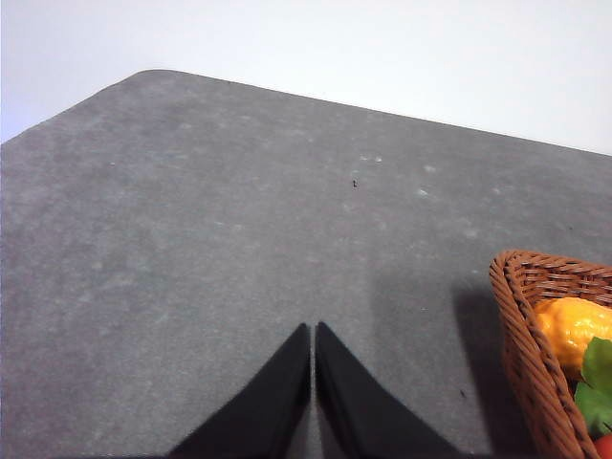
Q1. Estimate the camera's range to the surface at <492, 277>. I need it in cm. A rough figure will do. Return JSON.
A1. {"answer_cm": 27}

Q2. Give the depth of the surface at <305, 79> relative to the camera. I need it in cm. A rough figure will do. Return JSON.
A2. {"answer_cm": 72}

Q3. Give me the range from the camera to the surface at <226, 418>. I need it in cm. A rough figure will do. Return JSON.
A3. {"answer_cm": 8}

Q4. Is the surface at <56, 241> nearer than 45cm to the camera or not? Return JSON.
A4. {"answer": true}

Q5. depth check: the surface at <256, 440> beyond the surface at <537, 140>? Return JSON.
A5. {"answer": false}

